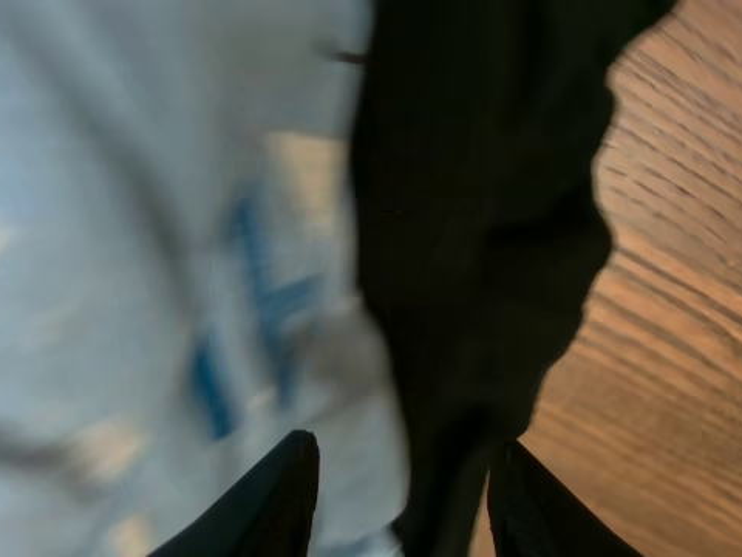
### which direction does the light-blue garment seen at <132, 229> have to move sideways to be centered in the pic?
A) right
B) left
A

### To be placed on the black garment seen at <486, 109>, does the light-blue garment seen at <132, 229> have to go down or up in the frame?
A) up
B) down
A

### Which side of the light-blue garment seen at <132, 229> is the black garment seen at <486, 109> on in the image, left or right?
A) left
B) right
B

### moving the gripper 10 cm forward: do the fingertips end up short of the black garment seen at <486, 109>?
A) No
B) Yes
A

